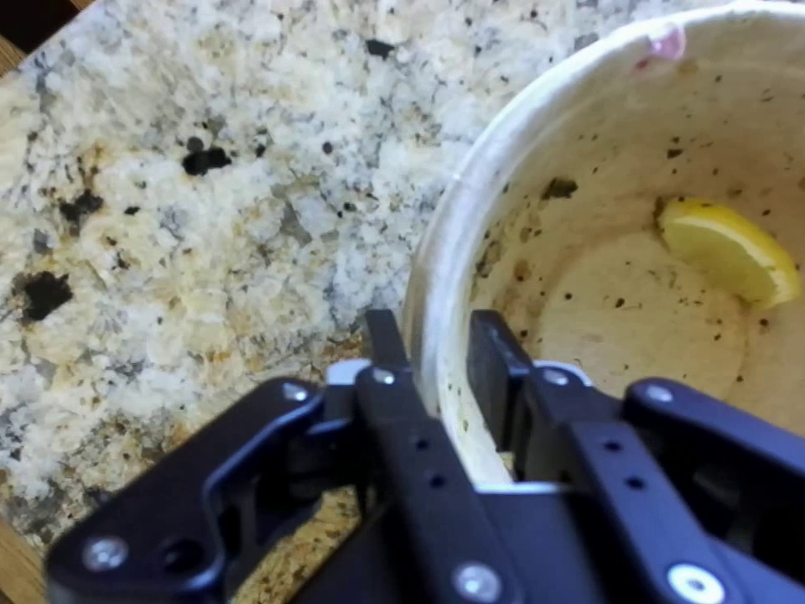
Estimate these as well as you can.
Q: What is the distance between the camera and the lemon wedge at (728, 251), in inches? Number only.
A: 8.3
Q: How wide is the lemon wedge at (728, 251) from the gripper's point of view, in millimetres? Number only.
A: 25
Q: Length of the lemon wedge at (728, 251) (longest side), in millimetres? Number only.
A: 55
